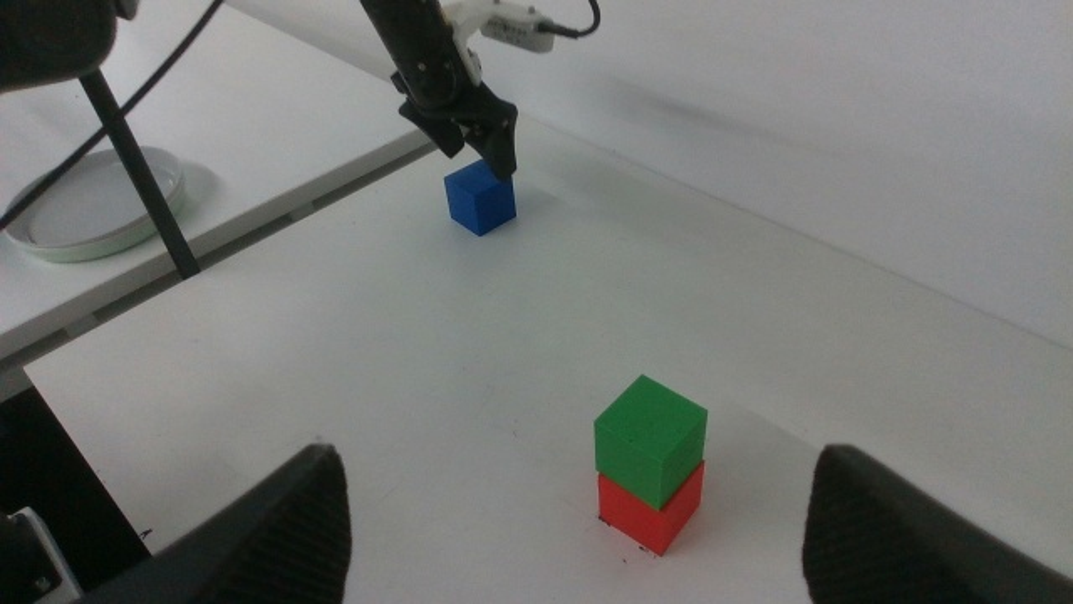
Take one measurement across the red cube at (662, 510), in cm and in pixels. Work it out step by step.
True size ≈ 6.4 cm
Edges: (602, 518), (697, 506)
Apparent size = √((697 − 602)² + (518 − 506)²) = 96 px
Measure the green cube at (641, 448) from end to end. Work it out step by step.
True size ≈ 6.7 cm
Edges: (619, 483), (677, 395)
Apparent size = √((677 − 619)² + (483 − 395)²) = 105 px
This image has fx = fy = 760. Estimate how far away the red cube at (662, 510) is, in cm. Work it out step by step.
Distance from the camera = focal length × true size / apparent size = 760 × 6.4 / 96 = 50.7 cm
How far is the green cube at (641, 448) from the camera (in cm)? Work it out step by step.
Distance from the camera = focal length × true size / apparent size = 760 × 6.7 / 105 = 48.5 cm
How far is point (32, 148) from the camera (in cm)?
94.5
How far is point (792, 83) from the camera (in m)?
0.663
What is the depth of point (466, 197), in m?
0.756
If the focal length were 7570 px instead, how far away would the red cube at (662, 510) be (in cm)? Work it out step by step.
Distance from the camera = focal length × true size / apparent size = 7570 × 6.4 / 96 = 504.7 cm
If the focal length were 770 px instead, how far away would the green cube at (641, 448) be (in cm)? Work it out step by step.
Distance from the camera = focal length × true size / apparent size = 770 × 6.7 / 105 = 49.1 cm
